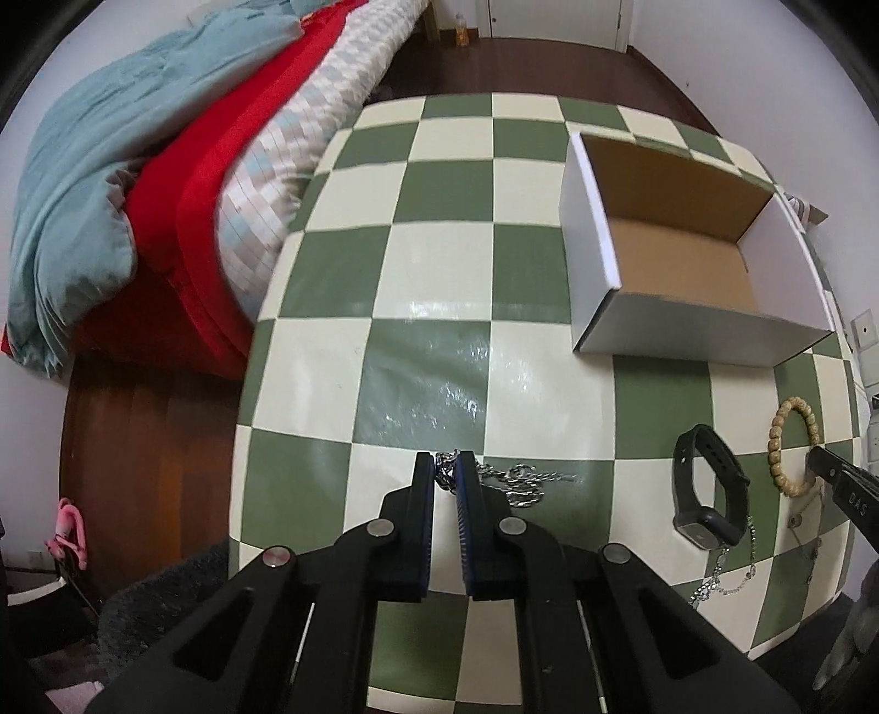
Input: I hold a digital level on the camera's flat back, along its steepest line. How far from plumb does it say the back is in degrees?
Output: 69 deg
